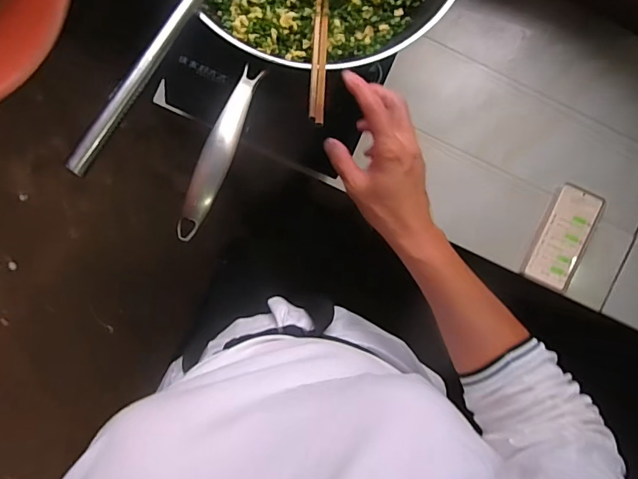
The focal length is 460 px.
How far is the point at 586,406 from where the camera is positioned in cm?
38.7

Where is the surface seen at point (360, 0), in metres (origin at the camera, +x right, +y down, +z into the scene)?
(0.050, -0.289, 0.559)

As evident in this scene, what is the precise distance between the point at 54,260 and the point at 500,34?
132.6 centimetres

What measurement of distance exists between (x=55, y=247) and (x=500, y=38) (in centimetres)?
130.2

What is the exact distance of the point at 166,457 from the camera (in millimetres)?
256

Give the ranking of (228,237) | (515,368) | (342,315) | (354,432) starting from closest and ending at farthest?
(354,432)
(515,368)
(342,315)
(228,237)

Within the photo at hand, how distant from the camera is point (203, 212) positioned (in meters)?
0.45

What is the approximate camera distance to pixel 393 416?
0.27 meters

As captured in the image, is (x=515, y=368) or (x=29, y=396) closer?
(x=515, y=368)

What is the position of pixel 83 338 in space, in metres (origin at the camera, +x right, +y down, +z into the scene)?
(-0.761, 0.320, 1.437)

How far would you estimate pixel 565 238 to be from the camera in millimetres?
746

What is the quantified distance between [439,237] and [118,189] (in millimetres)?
1214

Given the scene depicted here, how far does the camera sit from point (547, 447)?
1.134 feet

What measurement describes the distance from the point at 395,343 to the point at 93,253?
1202mm

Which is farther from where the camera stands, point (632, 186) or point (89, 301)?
point (89, 301)

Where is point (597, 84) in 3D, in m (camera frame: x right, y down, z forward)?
(0.448, -0.250, 0.757)

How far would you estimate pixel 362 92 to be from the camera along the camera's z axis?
0.42 m

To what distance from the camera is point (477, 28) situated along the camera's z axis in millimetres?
744

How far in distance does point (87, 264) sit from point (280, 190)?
69.4 centimetres

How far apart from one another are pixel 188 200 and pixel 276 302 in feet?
0.50

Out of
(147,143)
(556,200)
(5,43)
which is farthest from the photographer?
(147,143)

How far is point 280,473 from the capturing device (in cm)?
25.0

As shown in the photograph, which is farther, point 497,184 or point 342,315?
point 497,184
